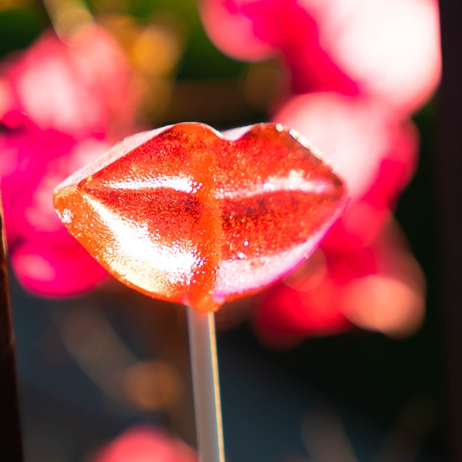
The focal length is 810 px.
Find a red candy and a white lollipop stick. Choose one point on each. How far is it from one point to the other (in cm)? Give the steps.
Red candy: at (202, 210), depth ≈ 12.4 cm
White lollipop stick: at (205, 386), depth ≈ 13.0 cm
Offset across the image ≈ 2.8 cm
Depth offset = 13.0 - 12.4 = 0.6 cm
Total distance = sqrt(offset across the image^2 + depth offset^2) = sqrt(2.8^2 + 0.6^2) = 2.9 cm
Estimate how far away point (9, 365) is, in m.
0.14
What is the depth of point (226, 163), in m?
0.12
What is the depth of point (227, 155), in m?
0.12
